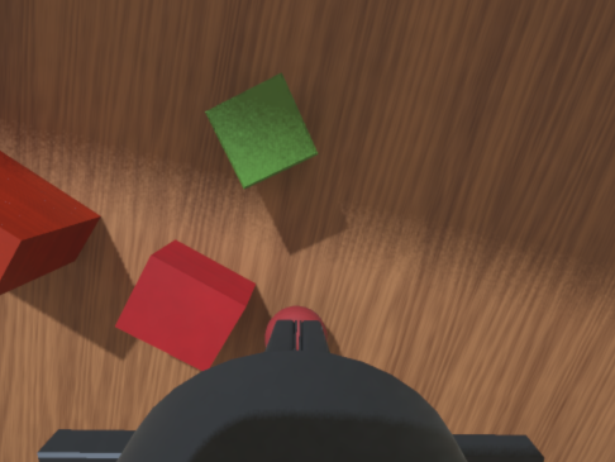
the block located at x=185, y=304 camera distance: 20.6 centimeters
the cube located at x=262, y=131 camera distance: 17.3 centimeters
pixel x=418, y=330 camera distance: 24.8 centimeters
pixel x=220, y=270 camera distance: 23.0 centimeters
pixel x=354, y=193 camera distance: 22.5 centimeters
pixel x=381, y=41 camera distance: 20.2 centimeters
